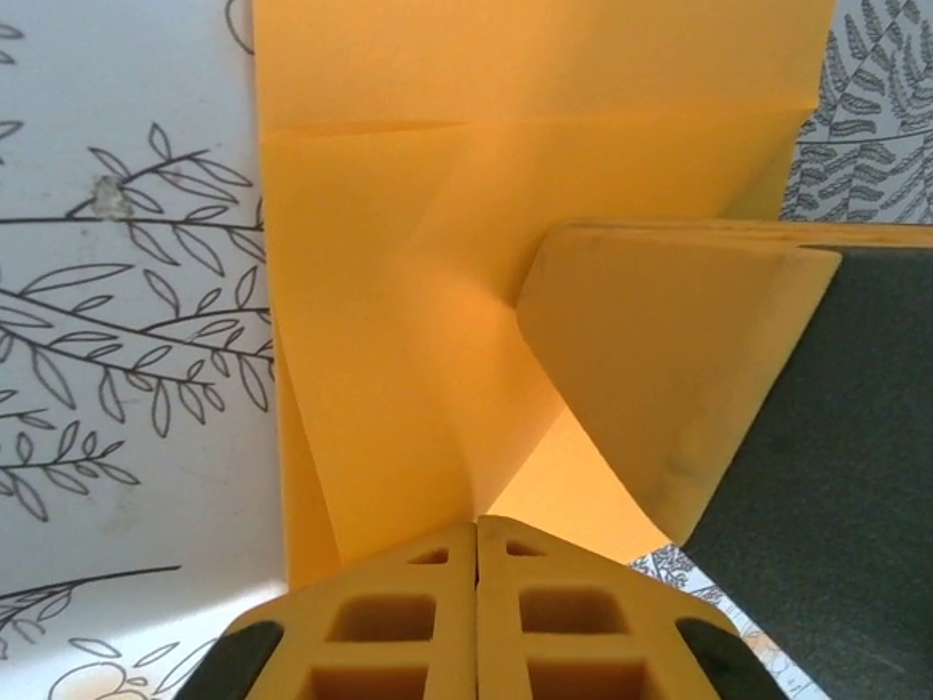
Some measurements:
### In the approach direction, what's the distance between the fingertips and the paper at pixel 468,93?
0.013 m.

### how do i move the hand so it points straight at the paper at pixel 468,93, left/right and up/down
Move the gripper 0.002 m to the left and 0.063 m up.

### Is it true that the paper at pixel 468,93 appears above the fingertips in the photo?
Yes.

